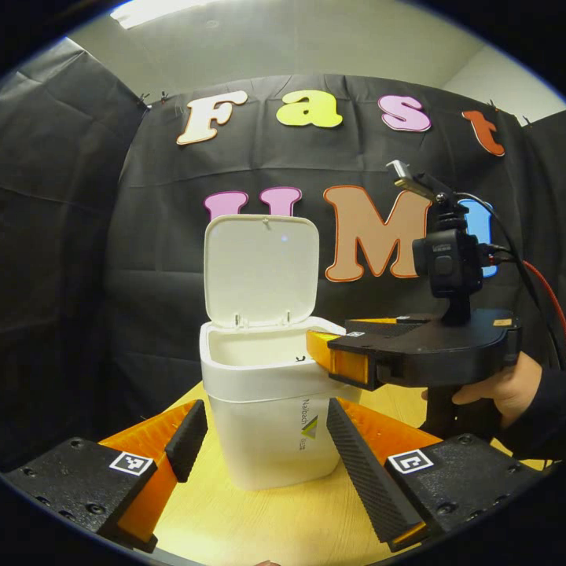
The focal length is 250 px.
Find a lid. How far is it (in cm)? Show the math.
Location: (259, 254)
Endpoints: (203, 271), (317, 271)
Size in the image = 317 - 203 = 114 px
Real size ≈ 18.8 cm
Distance from the camera = focal length * real size / size in the image = 250 * 18.8 / 114 = 41.2 cm
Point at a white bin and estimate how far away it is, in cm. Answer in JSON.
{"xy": [270, 390], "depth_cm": 22.6}
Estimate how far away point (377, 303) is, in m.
0.675
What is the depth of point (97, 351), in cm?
75.8
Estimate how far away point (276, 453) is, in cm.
24.8
